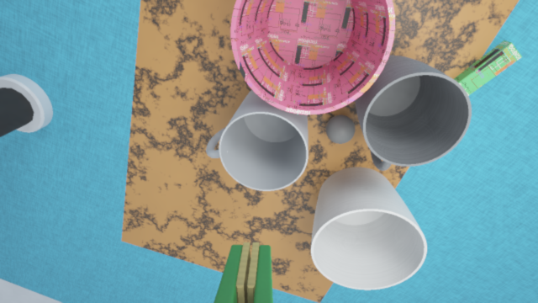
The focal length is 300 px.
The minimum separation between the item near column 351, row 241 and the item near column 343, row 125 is 53 millimeters.
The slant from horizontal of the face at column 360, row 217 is 0 degrees.
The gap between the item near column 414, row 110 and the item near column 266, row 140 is 58 millimeters.
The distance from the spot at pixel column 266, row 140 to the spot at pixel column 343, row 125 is 119 millimeters.
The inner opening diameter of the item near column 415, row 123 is 94 millimeters.
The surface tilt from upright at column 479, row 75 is 90 degrees.
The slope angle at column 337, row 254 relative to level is 84 degrees.
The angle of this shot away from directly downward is 29 degrees.
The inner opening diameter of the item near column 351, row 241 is 138 millimeters.
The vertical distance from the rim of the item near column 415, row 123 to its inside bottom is 117 millimeters.
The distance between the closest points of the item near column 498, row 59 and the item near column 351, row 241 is 132 millimeters.
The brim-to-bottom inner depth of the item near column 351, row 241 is 115 millimeters.
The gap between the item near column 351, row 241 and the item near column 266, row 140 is 74 millimeters.
